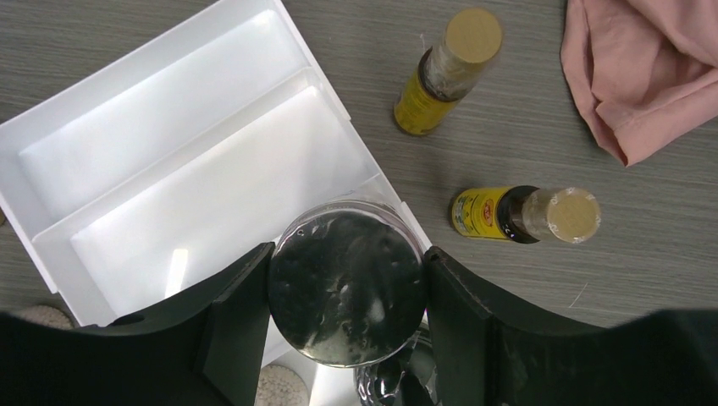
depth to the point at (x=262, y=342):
12.6 centimeters
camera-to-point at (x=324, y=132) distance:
32.3 centimeters
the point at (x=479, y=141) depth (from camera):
33.0 centimeters
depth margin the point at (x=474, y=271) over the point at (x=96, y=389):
27.7 centimeters
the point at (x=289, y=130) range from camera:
32.3 centimeters
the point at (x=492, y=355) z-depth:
7.2 centimeters
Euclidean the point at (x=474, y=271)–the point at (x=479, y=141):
11.7 centimeters
